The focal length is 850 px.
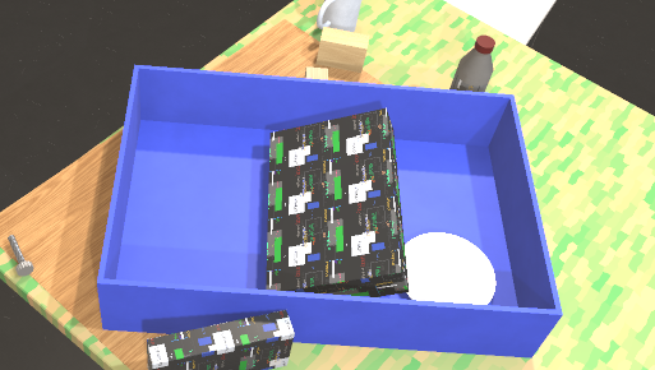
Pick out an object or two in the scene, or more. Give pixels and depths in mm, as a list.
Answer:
- box (218, 352): 1056 mm
- plate (448, 269): 1283 mm
- block (342, 49): 1498 mm

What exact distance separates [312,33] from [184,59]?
4.138 feet

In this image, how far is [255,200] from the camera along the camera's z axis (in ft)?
4.318

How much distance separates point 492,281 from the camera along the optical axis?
1.269 m

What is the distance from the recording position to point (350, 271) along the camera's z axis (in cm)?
114.4

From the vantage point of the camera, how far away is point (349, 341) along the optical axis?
1174 mm

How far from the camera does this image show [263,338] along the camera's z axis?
3.509ft

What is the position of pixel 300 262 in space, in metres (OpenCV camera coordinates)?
(-0.037, 0.107, 1.175)

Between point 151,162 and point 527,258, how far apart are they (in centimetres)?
59.0

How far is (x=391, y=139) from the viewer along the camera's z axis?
1293mm

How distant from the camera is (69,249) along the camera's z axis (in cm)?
121.4

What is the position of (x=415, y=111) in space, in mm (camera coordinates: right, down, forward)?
(141, -119, 1389)

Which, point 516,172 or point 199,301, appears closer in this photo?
point 199,301

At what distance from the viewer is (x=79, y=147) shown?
2.465 m

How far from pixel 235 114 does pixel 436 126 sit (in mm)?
331

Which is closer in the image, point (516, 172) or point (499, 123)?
point (516, 172)

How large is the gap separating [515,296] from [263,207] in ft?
1.304

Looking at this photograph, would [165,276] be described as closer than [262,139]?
Yes
